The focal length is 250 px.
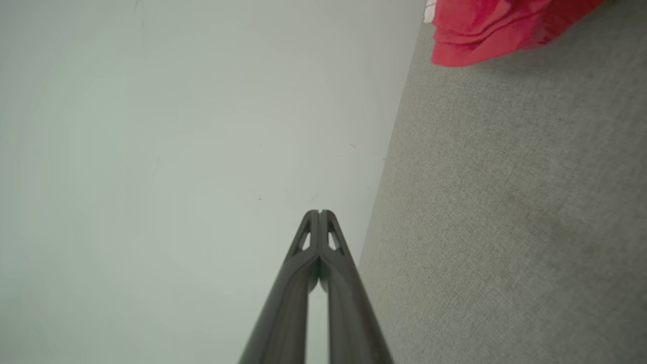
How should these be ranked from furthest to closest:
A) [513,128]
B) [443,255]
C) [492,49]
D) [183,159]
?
[183,159] > [443,255] > [513,128] > [492,49]

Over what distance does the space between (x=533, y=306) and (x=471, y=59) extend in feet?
0.415

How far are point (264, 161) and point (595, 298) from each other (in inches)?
18.75

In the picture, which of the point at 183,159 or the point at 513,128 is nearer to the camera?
the point at 513,128

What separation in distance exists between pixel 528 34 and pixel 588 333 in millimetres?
122

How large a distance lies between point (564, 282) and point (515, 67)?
117mm

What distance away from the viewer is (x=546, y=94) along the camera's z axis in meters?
0.124

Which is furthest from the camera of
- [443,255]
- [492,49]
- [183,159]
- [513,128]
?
[183,159]

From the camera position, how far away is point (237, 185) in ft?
1.687

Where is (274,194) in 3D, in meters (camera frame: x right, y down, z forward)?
(-0.102, 0.029, 0.522)

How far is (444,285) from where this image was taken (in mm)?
192

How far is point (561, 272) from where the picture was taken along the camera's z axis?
112mm

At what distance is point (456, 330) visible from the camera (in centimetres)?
17.8

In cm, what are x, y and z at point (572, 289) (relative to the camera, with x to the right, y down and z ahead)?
(11.0, 4.8, 10.6)

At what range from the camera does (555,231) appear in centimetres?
11.6

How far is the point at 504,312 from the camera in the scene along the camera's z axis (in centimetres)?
14.0

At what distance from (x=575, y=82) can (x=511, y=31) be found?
4.8 centimetres

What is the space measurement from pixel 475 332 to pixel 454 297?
0.026 metres

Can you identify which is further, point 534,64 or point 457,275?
point 457,275

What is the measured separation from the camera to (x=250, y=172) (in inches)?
20.03

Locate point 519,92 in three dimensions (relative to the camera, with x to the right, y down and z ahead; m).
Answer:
(0.111, -0.051, 0.139)

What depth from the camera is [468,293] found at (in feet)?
0.551
